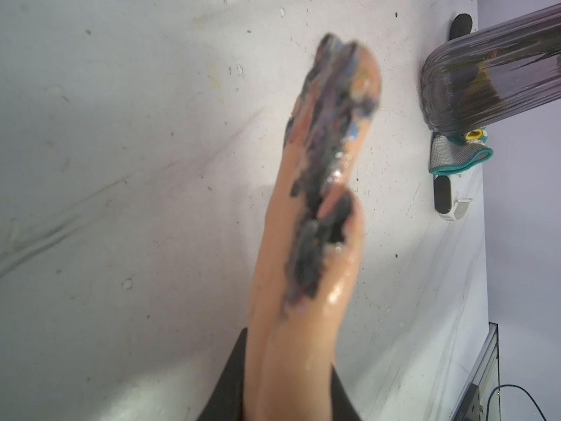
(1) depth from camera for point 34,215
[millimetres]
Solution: 78 millimetres
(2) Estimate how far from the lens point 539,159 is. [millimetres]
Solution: 471 millimetres
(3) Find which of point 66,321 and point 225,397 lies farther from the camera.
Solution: Point 66,321
